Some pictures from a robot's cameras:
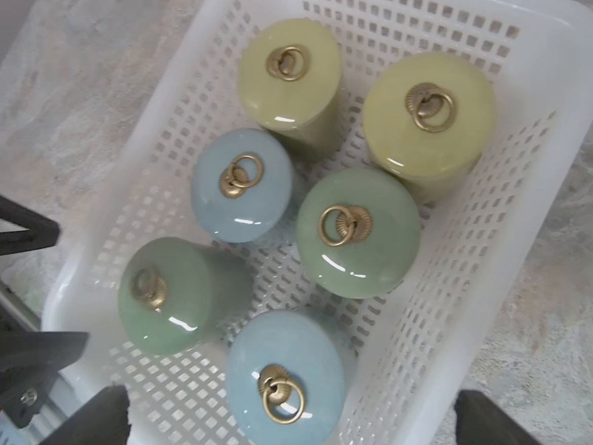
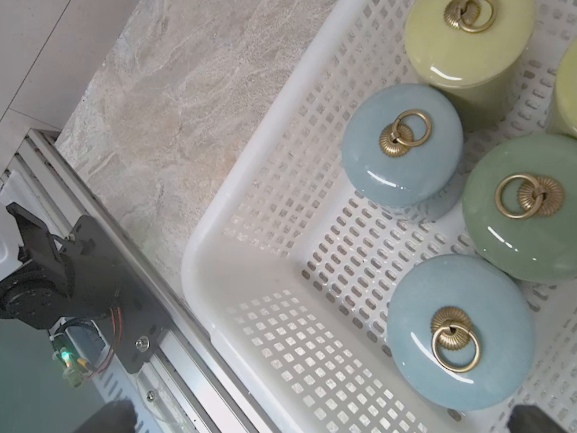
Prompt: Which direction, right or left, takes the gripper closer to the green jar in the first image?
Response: left

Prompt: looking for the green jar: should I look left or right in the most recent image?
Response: right

